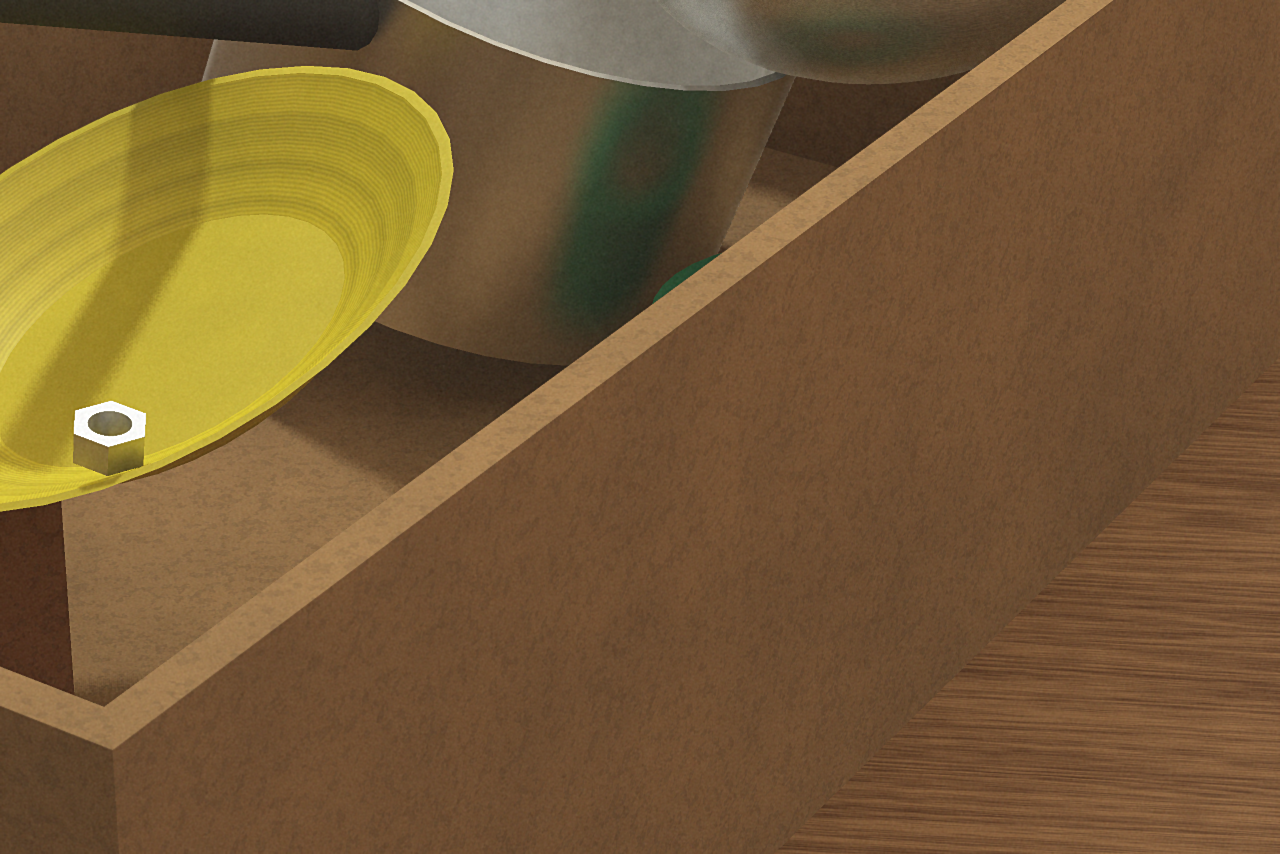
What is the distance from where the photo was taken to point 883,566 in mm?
949

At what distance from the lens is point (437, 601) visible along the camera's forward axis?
760 millimetres

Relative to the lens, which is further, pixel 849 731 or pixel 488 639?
pixel 849 731

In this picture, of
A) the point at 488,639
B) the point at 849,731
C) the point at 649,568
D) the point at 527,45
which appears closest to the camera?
the point at 488,639

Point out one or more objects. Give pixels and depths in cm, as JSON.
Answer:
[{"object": "nut", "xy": [109, 438], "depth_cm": 86.9}]

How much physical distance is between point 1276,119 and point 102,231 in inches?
13.69

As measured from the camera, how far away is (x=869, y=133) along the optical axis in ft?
4.14

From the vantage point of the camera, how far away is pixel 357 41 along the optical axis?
1.07 metres

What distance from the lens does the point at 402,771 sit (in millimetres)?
767

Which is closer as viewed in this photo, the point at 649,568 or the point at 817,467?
the point at 649,568

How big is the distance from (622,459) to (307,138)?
0.20 meters

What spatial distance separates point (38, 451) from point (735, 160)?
27.3 centimetres

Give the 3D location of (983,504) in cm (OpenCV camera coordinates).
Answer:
(9.0, 2.0, 99.5)

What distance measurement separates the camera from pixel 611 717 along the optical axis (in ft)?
2.76

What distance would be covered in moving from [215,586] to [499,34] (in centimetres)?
26.9

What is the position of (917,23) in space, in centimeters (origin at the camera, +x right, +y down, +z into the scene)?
(7.6, -11.1, 104.9)

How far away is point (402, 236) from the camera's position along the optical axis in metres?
0.92

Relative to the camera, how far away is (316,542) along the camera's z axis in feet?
3.48
